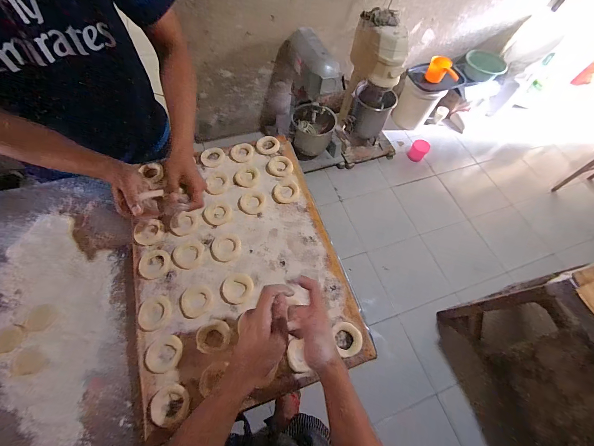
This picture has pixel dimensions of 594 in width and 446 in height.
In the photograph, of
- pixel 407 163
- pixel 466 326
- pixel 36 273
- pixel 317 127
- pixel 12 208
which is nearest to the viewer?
pixel 36 273

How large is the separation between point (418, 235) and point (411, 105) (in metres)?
1.029

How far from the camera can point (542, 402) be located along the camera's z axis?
1129mm

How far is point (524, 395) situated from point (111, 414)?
159.0cm

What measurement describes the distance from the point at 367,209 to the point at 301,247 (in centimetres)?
147.0

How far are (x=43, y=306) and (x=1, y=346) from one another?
96 millimetres

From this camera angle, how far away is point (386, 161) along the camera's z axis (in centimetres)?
213.9

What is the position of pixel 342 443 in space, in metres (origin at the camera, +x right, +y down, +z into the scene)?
(0.061, 0.296, 0.347)

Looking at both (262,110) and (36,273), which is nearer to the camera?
(36,273)

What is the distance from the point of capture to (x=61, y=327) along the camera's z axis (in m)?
0.501

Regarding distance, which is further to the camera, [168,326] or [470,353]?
[470,353]

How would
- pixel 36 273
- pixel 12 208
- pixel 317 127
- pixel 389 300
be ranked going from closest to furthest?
pixel 36 273, pixel 12 208, pixel 389 300, pixel 317 127

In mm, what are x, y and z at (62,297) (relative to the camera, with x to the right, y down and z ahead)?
(-479, 153, 521)

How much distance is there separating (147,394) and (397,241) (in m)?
1.805

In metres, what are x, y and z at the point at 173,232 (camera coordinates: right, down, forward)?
(-0.279, 0.022, 0.582)

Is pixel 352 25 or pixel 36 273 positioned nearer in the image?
pixel 36 273

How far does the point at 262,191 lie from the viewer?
0.650 meters

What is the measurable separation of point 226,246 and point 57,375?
380 millimetres

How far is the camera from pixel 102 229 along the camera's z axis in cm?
62.0

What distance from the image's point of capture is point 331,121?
174.2 cm

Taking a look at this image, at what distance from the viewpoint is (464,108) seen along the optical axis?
2.195 m

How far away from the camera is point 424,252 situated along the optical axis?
1842mm

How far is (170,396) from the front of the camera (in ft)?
1.441
